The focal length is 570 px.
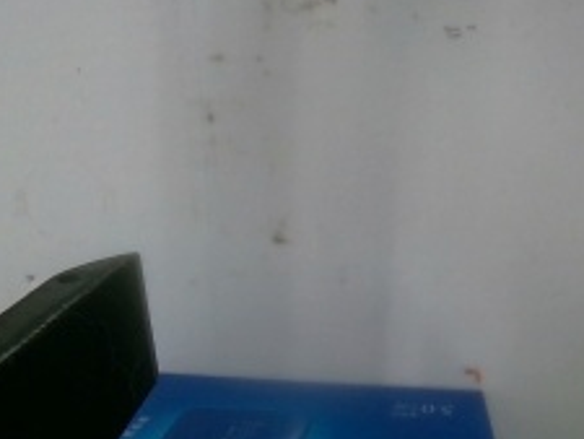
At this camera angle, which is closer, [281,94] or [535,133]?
[535,133]

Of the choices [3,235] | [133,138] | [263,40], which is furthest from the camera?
[3,235]

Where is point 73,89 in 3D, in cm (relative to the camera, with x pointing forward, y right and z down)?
(33.8, -11.9, -7.1)

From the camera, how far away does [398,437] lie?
0.261 m

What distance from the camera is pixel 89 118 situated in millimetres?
338

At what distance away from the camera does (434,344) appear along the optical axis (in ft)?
1.027

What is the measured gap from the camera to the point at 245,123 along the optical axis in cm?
31.9

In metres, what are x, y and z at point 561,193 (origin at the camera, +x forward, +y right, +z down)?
(0.287, 0.145, -0.014)

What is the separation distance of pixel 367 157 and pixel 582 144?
114 mm

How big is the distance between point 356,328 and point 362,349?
1.3 centimetres

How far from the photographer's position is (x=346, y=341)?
324mm

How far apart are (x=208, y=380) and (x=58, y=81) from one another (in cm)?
18.9

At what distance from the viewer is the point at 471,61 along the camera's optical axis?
289mm

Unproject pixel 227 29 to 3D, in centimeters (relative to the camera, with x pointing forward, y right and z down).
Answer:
(31.4, -3.3, -10.0)

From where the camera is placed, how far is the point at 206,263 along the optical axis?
0.336 meters

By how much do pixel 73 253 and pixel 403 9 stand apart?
9.19 inches

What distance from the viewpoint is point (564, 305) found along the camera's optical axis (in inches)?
11.59

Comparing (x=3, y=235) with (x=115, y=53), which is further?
(x=3, y=235)

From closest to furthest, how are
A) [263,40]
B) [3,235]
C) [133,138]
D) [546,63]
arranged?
[546,63]
[263,40]
[133,138]
[3,235]

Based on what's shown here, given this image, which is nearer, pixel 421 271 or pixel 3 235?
pixel 421 271

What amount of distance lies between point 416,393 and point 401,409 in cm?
2.3

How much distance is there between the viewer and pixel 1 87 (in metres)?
0.346

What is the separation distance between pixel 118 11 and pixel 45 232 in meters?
0.133
